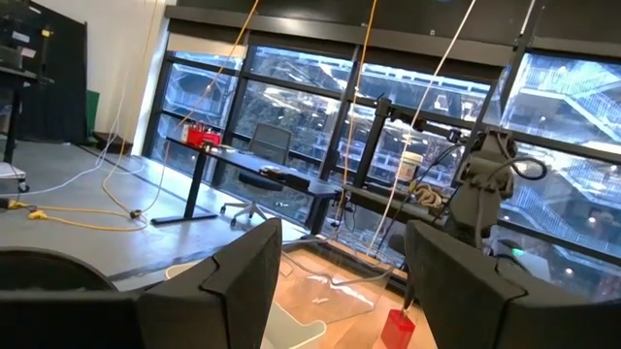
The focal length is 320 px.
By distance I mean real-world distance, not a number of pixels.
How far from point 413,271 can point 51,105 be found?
16.482ft

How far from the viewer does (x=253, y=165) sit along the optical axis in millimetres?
2367

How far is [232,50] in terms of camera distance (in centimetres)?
401.0

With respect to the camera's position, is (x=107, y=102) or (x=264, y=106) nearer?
(x=264, y=106)

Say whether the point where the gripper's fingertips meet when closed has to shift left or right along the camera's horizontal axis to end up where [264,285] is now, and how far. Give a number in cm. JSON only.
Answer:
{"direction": "left", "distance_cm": 2.3}

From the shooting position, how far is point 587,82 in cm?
254.9

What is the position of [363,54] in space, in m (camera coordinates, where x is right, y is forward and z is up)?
(0.511, 3.206, 1.258)

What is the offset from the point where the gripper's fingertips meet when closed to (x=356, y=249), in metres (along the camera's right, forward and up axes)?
(0.119, 0.833, -0.197)

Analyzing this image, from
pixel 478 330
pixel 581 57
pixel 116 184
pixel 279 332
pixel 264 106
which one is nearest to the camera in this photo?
pixel 478 330

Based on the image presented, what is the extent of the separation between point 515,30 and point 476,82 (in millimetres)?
480

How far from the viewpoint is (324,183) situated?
2.501 metres

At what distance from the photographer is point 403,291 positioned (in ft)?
2.418

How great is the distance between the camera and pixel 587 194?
2611 mm

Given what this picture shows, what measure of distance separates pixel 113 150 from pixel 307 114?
2915mm

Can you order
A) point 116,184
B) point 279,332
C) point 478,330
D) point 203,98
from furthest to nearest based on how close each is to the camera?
point 203,98 → point 116,184 → point 279,332 → point 478,330

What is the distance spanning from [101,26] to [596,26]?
17.291 ft

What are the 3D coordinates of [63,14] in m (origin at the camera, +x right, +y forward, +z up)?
(-3.018, 3.756, 1.977)

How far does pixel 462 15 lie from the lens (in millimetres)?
2721

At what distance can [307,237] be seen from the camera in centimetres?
90.7

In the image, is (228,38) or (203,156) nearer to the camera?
(203,156)

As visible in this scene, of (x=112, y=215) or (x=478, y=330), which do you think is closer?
(x=478, y=330)

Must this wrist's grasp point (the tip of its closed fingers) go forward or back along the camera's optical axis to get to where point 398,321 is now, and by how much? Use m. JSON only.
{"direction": "forward", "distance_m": 0.409}

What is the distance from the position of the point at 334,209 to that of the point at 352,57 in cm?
177.0

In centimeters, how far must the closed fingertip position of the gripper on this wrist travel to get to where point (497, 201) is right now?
39.4

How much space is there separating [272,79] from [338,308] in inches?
144.19

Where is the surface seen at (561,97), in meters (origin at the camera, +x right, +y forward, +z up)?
(2.099, 2.631, 0.680)

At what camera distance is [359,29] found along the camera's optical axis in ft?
10.417
